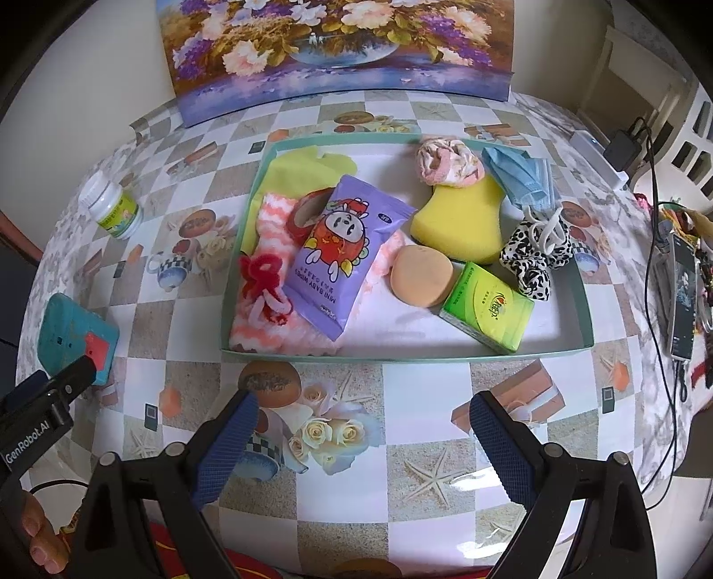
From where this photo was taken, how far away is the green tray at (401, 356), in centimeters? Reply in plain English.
Seen from the camera, the green tray at (401, 356) lies at a depth of 19.9 cm.

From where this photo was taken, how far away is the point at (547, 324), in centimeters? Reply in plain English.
Seen from the camera, the point at (547, 324) lies at a depth of 19.8 cm.

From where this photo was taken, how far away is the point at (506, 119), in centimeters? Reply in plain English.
Seen from the camera, the point at (506, 119) lies at a depth of 30.0 cm.

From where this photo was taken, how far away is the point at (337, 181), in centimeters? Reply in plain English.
Seen from the camera, the point at (337, 181) lies at a depth of 22.4 cm.

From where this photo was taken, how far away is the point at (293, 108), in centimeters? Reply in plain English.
Seen from the camera, the point at (293, 108) lies at a depth of 32.8 cm.

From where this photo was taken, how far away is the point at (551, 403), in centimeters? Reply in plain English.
Seen from the camera, the point at (551, 403) lies at a depth of 17.8 cm.

